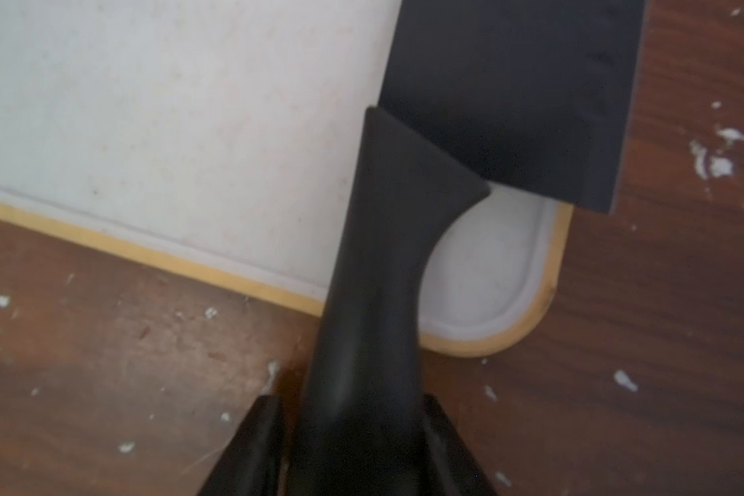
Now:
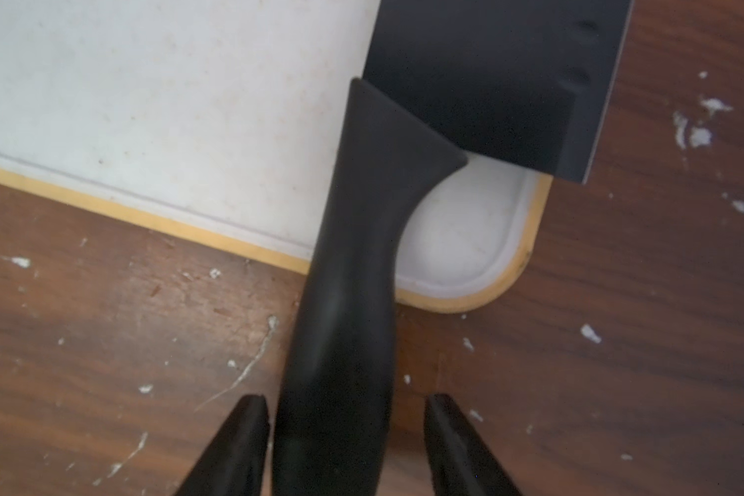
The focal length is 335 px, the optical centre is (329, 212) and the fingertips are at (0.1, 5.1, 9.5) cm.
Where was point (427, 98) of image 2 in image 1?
[443, 128]
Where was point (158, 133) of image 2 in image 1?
[157, 163]
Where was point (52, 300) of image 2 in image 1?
[29, 343]
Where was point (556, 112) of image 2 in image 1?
[576, 141]
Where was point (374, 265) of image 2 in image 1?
[396, 299]
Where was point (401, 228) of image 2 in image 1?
[425, 260]
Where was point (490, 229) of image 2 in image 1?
[510, 264]
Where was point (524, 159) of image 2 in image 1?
[547, 188]
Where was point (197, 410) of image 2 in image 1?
[183, 473]
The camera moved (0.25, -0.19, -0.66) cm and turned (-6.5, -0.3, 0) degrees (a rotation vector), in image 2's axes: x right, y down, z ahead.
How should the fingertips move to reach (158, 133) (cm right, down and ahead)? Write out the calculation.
Match in image 1: (157, 163)
Lens distortion: small
Without the rotation = (157, 163) rotated by (6.5, 0.3, 0) degrees = (155, 124)
Parallax in y = 124 − 133 = -9 px, too small to triangulate
Depth by eye ≈ 10.4 cm
Right of the camera ≈ -5.3 cm
Down from the camera ≈ -2.3 cm
Offset = (right, down, depth) − fingertips = (-5.3, -2.3, 10.4) − (0.1, 5.1, 9.5) = (-5.4, -7.4, 0.9) cm
Between the fingers? no
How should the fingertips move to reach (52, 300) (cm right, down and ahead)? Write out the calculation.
Match in image 1: (29, 343)
Lens distortion: small
Without the rotation = (29, 343) rotated by (6.5, 0.3, 0) degrees = (43, 300)
Parallax in x = 43 − 52 = -9 px, too small to triangulate
Depth by eye ≈ 11.0 cm
Right of the camera ≈ -9.2 cm
Down from the camera ≈ 2.7 cm
Offset = (right, down, depth) − fingertips = (-9.2, 2.7, 11.0) − (0.1, 5.1, 9.5) = (-9.3, -2.4, 1.5) cm
Between the fingers? no
